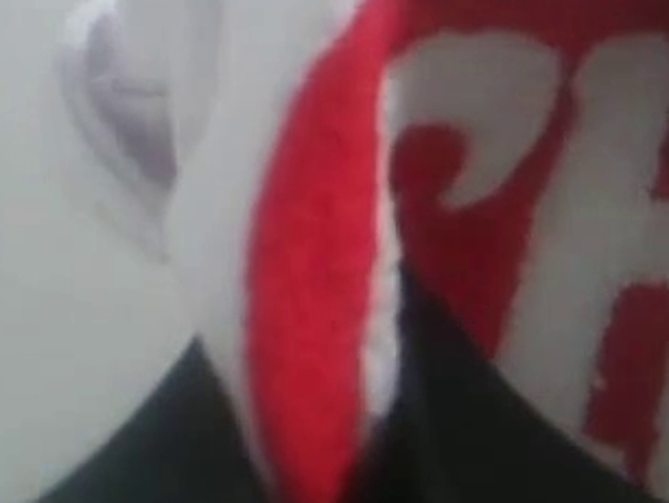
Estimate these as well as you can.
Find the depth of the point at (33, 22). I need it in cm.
about 37 centimeters
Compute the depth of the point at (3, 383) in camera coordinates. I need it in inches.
about 17 inches
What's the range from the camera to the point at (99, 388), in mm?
about 459 millimeters
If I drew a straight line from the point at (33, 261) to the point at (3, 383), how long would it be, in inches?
about 2 inches
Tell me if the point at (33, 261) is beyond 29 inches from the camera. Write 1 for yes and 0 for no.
0
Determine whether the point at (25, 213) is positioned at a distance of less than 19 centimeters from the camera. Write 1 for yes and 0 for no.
0
